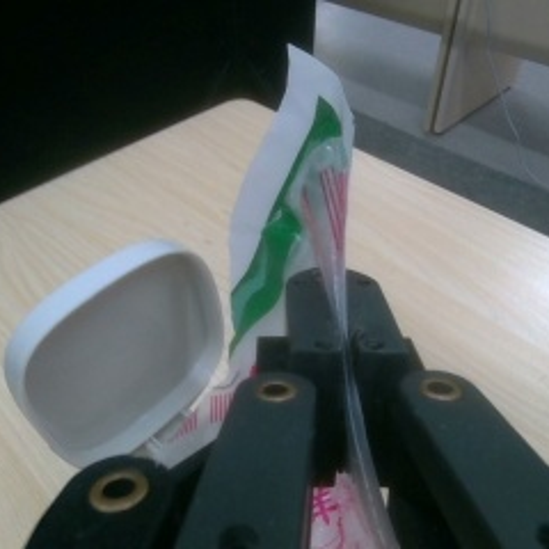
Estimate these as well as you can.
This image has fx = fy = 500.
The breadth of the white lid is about 7.3 cm.
